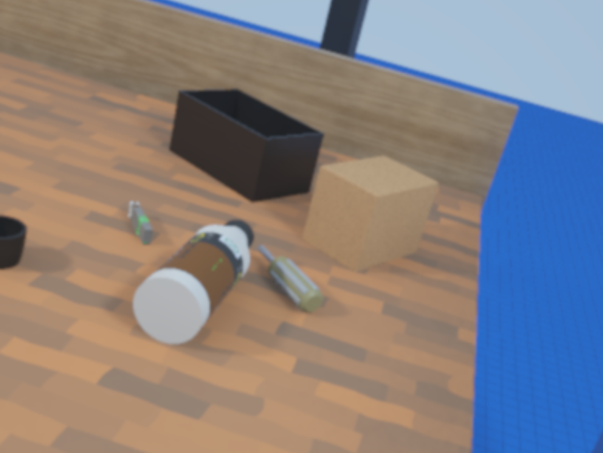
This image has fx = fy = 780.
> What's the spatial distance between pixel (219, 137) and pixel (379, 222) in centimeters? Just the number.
22.5
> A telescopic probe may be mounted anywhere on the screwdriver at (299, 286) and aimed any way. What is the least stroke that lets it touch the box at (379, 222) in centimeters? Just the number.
7.1
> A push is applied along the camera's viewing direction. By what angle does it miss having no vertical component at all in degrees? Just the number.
23
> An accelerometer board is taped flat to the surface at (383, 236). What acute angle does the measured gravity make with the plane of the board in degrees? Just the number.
0
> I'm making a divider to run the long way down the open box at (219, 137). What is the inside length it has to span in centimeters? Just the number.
14.4
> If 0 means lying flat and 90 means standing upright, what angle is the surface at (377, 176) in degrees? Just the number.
0
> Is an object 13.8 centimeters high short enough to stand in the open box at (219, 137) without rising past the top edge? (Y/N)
N
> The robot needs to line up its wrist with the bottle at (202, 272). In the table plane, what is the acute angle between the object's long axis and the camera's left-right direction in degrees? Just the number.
75
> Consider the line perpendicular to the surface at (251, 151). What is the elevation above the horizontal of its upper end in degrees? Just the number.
0
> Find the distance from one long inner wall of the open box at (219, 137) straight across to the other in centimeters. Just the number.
8.7
